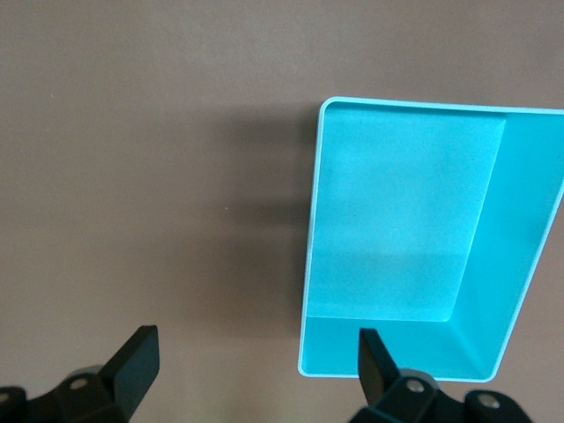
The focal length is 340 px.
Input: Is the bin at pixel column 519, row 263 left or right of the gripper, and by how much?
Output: 27.0 cm right
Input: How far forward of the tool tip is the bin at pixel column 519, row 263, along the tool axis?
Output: ~20.2 cm
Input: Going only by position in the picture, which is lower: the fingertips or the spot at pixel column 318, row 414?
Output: the spot at pixel column 318, row 414
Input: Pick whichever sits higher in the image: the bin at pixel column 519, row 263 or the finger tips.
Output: the bin at pixel column 519, row 263
